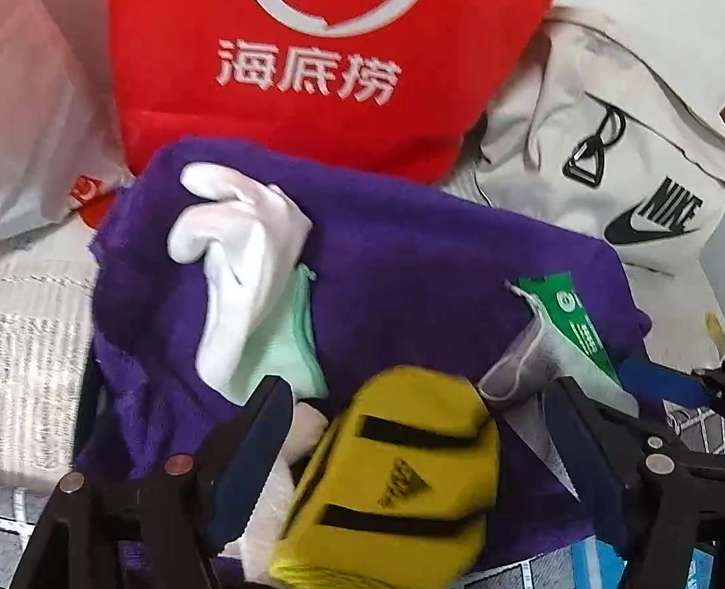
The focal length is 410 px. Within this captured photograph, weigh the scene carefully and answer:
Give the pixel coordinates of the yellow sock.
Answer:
[400,484]

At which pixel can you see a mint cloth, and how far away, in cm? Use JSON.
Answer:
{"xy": [287, 339], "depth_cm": 19.7}

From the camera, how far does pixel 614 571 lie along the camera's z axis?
0.149 metres

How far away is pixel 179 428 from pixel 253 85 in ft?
0.570

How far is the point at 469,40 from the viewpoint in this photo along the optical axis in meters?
0.178

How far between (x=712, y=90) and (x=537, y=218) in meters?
0.420

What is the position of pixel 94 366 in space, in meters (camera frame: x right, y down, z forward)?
(-0.117, 0.032, 0.146)

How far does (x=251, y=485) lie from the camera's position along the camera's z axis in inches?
3.30

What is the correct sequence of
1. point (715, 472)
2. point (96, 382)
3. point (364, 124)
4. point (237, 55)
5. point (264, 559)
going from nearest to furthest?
point (715, 472) → point (264, 559) → point (96, 382) → point (237, 55) → point (364, 124)

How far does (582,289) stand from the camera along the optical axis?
28.0 centimetres

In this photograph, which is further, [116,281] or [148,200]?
[148,200]

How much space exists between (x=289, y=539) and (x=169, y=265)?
0.147 meters

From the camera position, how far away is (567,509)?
18.8cm

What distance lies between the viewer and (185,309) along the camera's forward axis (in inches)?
7.82

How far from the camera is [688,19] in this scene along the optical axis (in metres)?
0.260

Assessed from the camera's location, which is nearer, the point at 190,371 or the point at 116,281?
the point at 116,281

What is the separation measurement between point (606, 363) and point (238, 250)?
0.813ft

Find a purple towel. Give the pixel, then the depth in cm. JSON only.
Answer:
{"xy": [426, 265], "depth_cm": 25.7}

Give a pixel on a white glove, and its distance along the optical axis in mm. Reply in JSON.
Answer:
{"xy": [241, 245], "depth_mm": 172}

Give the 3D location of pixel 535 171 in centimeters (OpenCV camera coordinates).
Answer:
(12.3, -8.9, 26.4)

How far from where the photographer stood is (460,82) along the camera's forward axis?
7.96 inches
